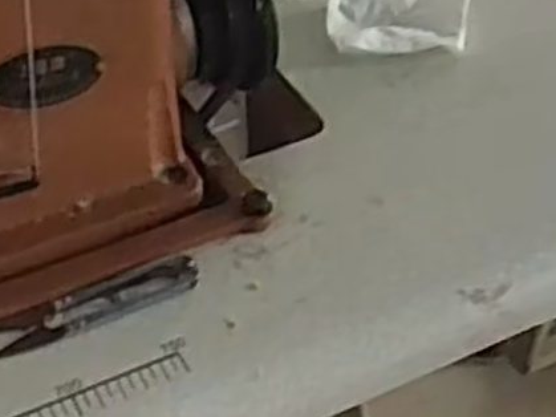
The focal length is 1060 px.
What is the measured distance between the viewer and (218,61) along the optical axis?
0.540 m

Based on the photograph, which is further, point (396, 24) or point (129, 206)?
point (396, 24)

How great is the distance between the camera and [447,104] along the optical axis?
58.8cm

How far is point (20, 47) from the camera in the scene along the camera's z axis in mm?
430

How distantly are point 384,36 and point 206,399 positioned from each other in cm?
26.9

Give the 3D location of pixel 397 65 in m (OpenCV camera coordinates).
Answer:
(0.068, -0.081, 0.611)

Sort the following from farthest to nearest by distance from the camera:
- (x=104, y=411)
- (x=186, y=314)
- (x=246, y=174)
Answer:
(x=246, y=174) > (x=186, y=314) > (x=104, y=411)

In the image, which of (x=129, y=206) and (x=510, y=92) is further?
(x=510, y=92)

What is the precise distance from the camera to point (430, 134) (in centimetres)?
56.7

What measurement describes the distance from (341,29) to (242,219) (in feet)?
0.559

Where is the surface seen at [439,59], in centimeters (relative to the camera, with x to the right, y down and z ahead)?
(9.2, -8.5, 61.4)

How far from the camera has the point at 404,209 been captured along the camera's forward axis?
0.527m

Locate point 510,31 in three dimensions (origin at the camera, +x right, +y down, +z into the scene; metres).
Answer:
(0.135, -0.103, 0.629)

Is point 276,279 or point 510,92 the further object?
point 510,92

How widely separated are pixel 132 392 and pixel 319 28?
276 mm

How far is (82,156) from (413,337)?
0.176 meters

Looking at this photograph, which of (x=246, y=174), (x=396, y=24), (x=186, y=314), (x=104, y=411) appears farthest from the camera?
(x=396, y=24)

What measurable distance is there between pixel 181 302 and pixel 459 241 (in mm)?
138

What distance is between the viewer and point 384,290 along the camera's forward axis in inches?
19.45

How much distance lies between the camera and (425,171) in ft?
1.789

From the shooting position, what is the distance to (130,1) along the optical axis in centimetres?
46.5

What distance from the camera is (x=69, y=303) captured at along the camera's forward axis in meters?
0.480

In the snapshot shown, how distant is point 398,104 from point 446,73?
39mm
